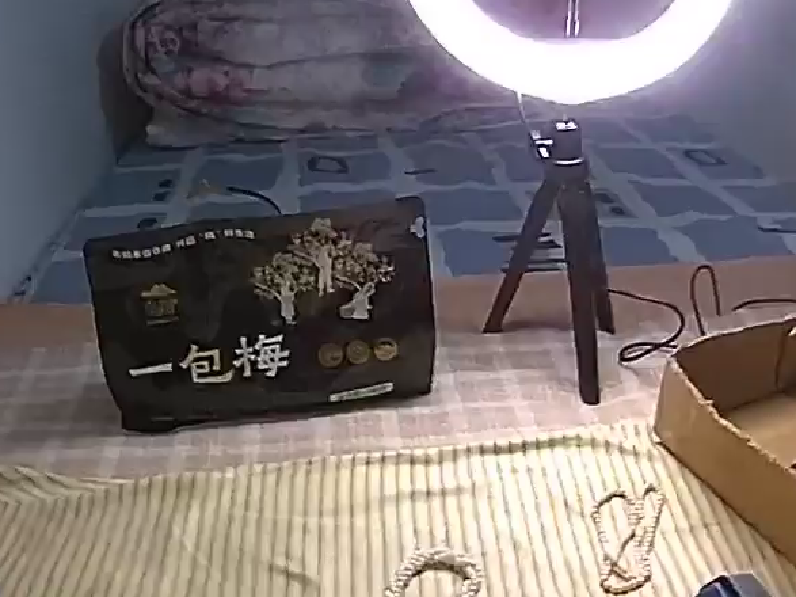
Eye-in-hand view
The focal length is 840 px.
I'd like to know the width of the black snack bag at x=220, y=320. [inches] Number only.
5.5

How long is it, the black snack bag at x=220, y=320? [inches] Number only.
9.3

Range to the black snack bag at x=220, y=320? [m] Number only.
0.574

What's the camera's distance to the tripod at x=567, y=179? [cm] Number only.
58.8

